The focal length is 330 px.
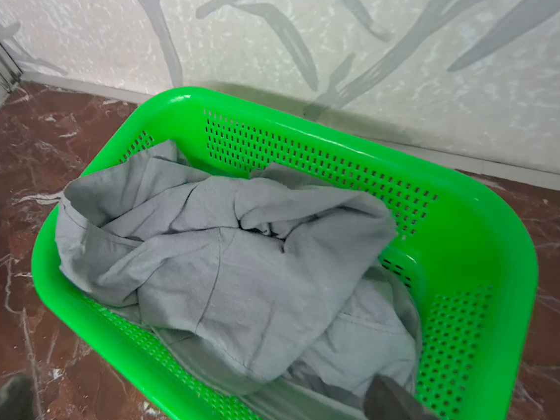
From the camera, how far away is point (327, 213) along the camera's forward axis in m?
0.325

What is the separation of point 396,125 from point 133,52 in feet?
1.235

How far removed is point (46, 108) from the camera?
0.493 m

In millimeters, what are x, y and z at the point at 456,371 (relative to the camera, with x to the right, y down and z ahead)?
(120, 108, 283)

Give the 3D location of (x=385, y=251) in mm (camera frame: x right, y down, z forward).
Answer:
(104, 40, 392)

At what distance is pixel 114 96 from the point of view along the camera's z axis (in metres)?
0.504

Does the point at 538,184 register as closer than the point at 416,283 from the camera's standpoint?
No

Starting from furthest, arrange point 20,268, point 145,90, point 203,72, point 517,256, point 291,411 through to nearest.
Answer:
point 145,90
point 203,72
point 20,268
point 291,411
point 517,256

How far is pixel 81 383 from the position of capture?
1.047 feet

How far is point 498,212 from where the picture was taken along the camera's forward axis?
1.003ft

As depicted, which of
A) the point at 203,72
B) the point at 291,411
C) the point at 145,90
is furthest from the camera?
the point at 145,90

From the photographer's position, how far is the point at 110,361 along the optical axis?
245mm

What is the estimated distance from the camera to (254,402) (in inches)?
12.20

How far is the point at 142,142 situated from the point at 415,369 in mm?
338

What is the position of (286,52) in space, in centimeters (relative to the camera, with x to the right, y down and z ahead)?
(0.4, -17.7, 40.8)

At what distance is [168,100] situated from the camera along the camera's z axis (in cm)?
36.8

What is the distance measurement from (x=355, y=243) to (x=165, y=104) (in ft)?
0.810

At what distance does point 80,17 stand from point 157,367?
0.461 m

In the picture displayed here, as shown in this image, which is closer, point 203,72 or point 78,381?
point 78,381

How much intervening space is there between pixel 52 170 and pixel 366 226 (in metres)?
0.431

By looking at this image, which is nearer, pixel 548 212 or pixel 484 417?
pixel 484 417

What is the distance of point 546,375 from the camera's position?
1.145ft

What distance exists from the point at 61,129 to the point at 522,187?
1.985ft
